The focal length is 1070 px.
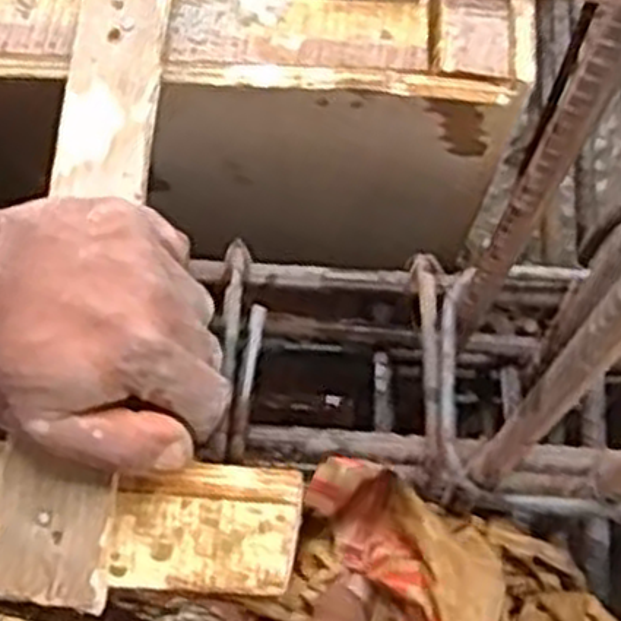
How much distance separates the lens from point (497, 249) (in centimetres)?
42.5

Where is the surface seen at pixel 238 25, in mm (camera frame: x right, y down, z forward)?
(-34, -137, 505)

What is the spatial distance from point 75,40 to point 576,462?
11.96 inches

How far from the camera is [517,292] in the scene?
52.8 cm

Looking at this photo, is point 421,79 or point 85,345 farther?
point 421,79

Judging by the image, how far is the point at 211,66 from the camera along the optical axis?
496mm

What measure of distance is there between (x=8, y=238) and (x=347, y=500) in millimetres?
218

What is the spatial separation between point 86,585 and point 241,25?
26.1 cm

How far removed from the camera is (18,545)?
0.419 m

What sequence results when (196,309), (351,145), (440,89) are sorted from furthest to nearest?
(351,145), (440,89), (196,309)

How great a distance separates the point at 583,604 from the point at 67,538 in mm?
248

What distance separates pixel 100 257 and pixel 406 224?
27.5 centimetres

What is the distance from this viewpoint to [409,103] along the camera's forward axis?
503mm

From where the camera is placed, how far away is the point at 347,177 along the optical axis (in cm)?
59.2

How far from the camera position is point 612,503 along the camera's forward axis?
0.477m

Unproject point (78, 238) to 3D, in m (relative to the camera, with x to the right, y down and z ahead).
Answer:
(-0.092, -0.029, 0.424)

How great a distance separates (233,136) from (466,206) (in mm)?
151

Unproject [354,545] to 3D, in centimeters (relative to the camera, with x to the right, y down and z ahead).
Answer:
(2.2, 11.5, 54.2)

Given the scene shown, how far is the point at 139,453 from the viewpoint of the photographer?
414mm

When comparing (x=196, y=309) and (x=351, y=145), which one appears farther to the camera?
(x=351, y=145)

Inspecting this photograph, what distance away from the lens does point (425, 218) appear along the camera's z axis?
645 mm

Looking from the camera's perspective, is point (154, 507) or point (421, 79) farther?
point (421, 79)

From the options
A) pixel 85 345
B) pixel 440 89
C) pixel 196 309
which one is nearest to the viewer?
pixel 85 345
